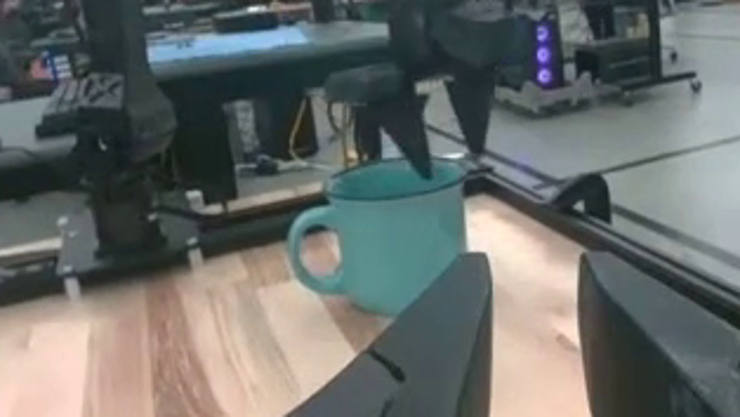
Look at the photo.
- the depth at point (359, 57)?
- 46.4 inches
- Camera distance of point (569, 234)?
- 26.8 inches
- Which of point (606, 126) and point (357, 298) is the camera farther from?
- Point (606, 126)
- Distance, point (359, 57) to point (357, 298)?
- 25.7 inches
